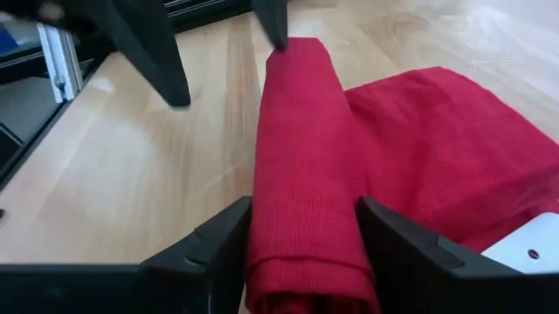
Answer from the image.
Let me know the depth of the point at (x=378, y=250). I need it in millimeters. 87 mm.
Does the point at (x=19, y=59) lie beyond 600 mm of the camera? No.
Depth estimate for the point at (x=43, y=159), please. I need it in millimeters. 185 mm.
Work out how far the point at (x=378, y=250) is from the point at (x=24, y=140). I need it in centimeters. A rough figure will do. 25 cm.
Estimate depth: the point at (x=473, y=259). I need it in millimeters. 63 mm.
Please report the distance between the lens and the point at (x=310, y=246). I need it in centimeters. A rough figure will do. 7 cm.
